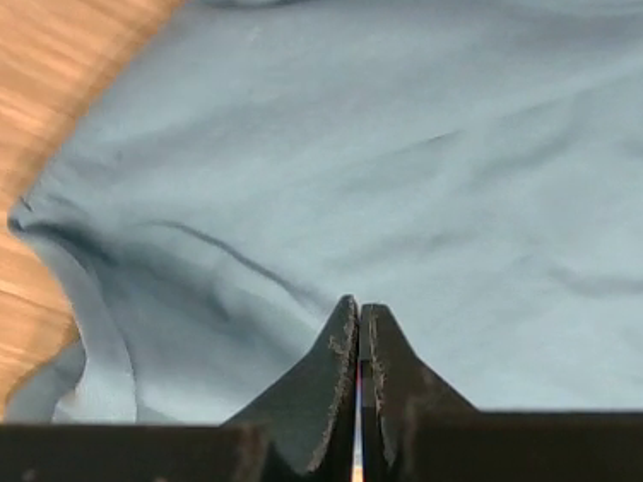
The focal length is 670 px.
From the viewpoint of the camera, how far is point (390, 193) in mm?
257

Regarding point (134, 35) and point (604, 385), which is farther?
point (604, 385)

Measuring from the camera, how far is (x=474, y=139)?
9.87 inches

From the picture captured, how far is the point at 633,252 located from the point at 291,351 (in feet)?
0.52

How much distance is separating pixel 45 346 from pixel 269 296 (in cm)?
8.7

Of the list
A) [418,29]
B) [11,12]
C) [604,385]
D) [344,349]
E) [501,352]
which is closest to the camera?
[344,349]

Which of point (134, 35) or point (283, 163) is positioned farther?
point (283, 163)

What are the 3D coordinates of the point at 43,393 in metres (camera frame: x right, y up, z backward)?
(-0.108, -0.060, -0.272)

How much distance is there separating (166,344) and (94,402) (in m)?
0.03

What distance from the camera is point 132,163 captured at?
0.23 metres

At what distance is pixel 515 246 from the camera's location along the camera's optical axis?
0.921ft

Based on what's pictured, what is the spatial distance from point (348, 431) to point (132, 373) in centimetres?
20.1

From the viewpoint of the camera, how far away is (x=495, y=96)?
9.55 inches

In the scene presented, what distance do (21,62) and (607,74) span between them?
0.20 meters

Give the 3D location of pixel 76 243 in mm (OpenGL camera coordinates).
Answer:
(-86, -1, -244)

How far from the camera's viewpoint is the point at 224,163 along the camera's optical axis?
239 mm

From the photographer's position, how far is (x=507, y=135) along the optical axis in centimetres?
25.2

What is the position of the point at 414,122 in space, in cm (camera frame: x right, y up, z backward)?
(3.4, 4.3, -24.3)

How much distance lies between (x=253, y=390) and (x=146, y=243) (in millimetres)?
80

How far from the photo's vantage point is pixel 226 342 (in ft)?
0.91

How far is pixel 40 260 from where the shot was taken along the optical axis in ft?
0.81

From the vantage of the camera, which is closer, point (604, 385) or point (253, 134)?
point (253, 134)

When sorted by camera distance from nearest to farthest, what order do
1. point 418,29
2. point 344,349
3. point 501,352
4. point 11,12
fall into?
point 344,349, point 11,12, point 418,29, point 501,352
